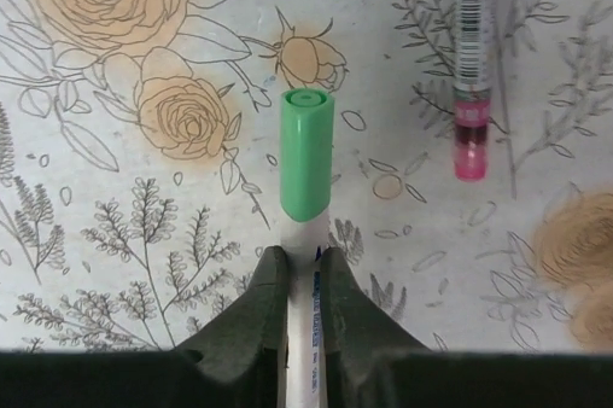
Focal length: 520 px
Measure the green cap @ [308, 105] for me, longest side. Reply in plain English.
At full length, the green cap @ [308, 105] measures close to 0.032 m.
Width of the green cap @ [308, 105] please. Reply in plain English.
To fit around the green cap @ [308, 105], the fingers should spread 0.012 m.
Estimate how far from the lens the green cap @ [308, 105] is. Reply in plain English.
From where the picture was taken, the green cap @ [308, 105] is about 0.116 m away.
